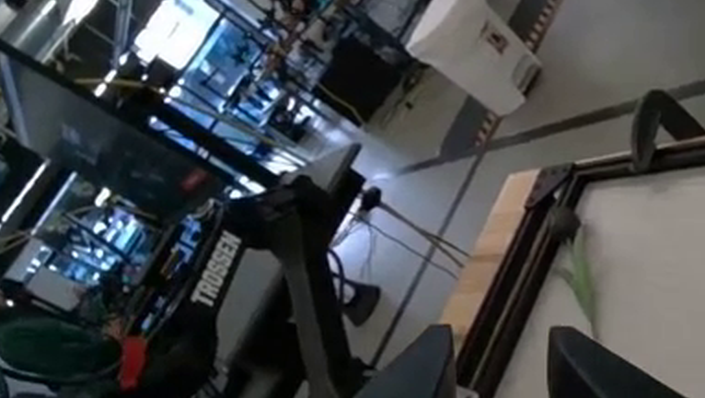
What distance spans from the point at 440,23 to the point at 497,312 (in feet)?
7.688

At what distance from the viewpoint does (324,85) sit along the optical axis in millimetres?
5175

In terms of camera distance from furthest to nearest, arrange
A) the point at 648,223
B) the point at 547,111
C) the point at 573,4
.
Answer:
1. the point at 573,4
2. the point at 547,111
3. the point at 648,223

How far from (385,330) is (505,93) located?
132.9 centimetres

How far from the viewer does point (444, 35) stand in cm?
282.9

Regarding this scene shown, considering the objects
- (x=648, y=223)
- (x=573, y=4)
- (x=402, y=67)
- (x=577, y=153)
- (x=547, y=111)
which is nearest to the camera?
(x=648, y=223)

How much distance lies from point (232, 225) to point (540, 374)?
0.356 metres

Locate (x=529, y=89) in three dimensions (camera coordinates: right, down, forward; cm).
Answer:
(91.7, -56.8, 303.7)

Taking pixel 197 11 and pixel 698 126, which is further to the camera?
pixel 197 11

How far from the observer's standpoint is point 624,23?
2.598 m

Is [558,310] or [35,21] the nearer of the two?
[558,310]

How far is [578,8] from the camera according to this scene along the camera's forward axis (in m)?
3.105

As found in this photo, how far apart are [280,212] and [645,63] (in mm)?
2104

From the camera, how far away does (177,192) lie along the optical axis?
3.896 feet

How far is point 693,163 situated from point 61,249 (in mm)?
5054

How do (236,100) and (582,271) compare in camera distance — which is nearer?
(582,271)

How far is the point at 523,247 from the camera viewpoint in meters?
0.702

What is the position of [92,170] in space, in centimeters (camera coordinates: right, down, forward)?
(-51.1, -5.3, 129.6)

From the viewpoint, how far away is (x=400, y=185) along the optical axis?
3.823 metres

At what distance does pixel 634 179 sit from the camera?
61.3 cm

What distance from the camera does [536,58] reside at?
316.2 centimetres

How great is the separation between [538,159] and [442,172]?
878mm

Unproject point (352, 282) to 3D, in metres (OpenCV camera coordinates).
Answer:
(0.009, 0.473, 3.382)
